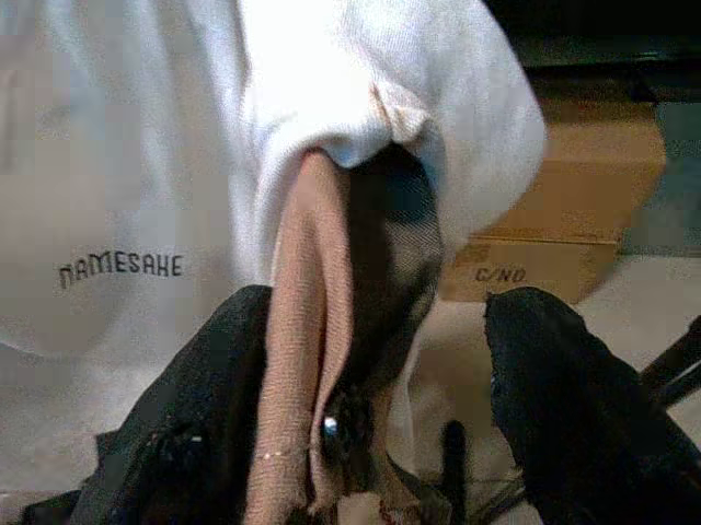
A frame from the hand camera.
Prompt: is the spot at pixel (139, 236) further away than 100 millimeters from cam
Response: Yes.

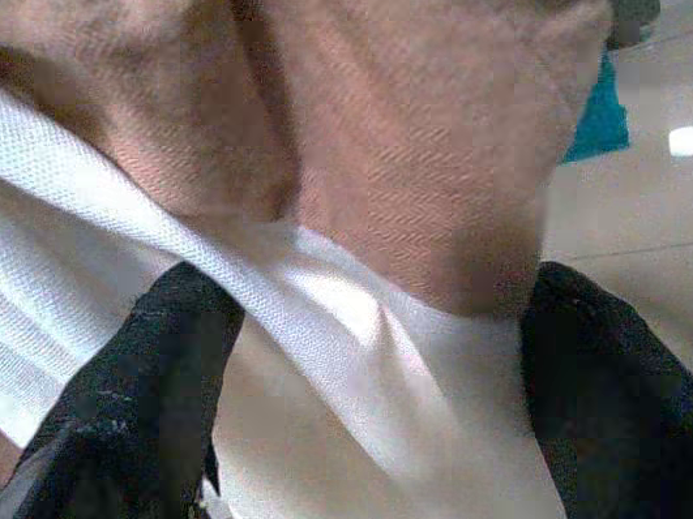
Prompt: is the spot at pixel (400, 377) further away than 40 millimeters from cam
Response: Yes.

